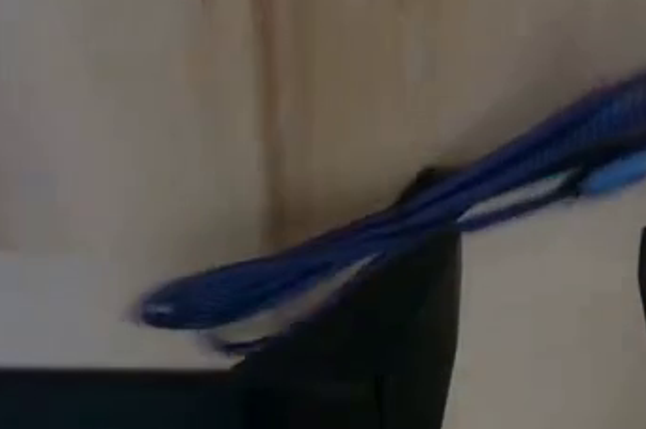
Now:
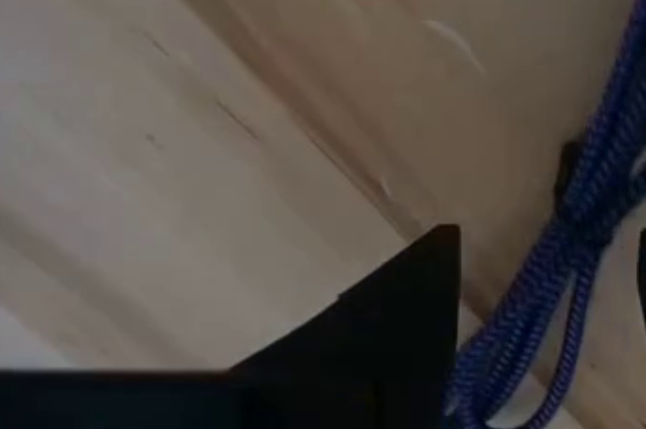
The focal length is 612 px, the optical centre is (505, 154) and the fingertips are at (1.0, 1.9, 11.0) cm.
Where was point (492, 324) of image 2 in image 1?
[279, 258]
